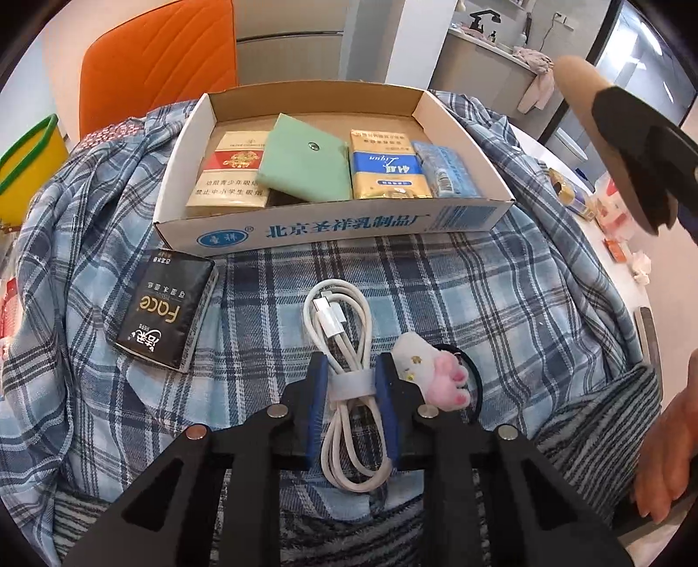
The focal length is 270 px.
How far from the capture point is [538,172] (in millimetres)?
232

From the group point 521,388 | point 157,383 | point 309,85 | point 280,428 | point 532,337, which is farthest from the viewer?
point 309,85

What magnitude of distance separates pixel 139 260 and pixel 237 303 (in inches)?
3.56

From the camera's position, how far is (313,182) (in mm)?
165

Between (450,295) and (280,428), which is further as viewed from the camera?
(450,295)

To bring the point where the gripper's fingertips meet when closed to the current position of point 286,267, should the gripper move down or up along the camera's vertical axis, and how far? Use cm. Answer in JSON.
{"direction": "up", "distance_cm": 4.9}

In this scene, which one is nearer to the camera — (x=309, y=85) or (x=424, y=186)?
(x=424, y=186)

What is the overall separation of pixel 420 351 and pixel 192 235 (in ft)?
0.452

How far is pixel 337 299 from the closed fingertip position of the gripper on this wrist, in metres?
0.035

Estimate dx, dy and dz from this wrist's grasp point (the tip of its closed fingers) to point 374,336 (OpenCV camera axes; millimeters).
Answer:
(15, -9, 19)

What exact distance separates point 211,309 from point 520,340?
0.202 meters

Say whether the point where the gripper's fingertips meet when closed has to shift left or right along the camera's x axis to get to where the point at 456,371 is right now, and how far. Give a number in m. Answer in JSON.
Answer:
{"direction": "right", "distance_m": 0.054}

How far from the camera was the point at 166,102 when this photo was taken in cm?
29.6

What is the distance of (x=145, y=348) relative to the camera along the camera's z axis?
10.6 centimetres

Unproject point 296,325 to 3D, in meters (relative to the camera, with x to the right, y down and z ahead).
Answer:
(-0.028, 0.019, 0.146)

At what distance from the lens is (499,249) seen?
7.45 inches

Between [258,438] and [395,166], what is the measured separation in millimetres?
193

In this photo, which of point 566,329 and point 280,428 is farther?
point 566,329

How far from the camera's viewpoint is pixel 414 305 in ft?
0.529

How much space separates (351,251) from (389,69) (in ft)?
3.772

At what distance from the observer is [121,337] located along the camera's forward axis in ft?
0.345

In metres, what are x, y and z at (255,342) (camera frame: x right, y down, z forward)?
(-0.050, 0.028, 0.138)

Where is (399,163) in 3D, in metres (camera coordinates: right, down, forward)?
(0.040, -0.099, 0.189)

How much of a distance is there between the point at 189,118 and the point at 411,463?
0.264m

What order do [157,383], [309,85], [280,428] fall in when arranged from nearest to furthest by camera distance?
[280,428] → [157,383] → [309,85]

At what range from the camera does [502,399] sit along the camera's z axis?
0.136 m

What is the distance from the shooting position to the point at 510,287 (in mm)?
179
